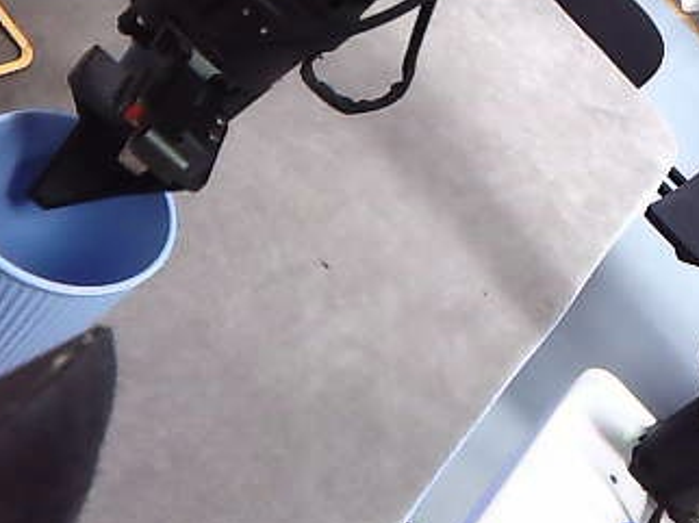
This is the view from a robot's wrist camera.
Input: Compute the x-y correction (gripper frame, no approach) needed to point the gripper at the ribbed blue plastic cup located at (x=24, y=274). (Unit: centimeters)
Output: 14.5 cm to the left, then 8.6 cm down.
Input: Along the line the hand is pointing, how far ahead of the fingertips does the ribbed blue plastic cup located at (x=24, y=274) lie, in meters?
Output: 0.189 m.
